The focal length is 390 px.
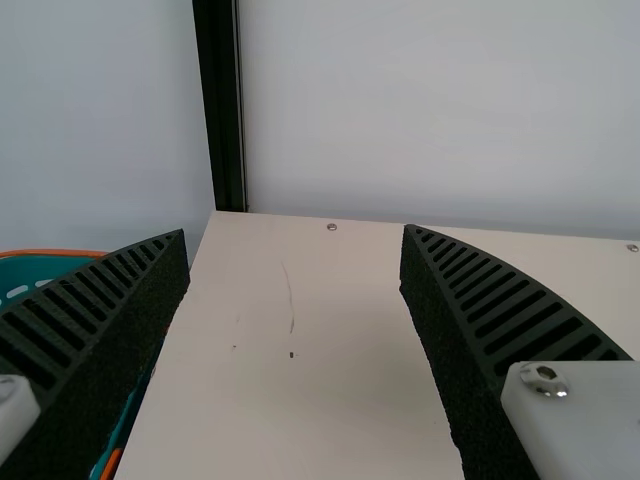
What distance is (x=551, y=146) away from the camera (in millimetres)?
528

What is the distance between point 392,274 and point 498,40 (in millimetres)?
297

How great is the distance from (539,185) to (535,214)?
0.182 ft

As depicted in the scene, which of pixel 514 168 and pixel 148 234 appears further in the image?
pixel 148 234

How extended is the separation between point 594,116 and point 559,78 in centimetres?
8.1

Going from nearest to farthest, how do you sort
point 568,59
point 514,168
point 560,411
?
point 560,411 < point 568,59 < point 514,168

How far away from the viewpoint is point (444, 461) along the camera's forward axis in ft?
1.07

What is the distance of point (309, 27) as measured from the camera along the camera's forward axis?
1.428 feet

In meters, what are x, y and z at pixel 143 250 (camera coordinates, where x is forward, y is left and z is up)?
(0.116, 0.053, -0.005)

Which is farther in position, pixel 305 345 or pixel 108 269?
pixel 305 345

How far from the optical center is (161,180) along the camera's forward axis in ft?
1.89

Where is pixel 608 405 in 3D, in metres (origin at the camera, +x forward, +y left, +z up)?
(0.062, -0.046, -0.027)

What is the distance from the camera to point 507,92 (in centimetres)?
48.0

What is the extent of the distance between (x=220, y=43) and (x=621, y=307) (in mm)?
558

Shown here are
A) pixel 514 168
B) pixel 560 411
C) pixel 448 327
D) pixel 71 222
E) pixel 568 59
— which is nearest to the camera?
pixel 560 411

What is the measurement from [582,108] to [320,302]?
0.41 m

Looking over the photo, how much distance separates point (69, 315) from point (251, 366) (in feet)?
1.01

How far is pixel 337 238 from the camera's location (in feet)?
1.72

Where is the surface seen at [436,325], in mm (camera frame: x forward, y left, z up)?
(102, -30, -24)

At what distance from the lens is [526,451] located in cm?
6.1

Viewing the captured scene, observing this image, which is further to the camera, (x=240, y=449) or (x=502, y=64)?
(x=502, y=64)

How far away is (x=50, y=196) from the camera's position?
596 millimetres

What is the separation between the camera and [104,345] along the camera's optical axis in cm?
8.6
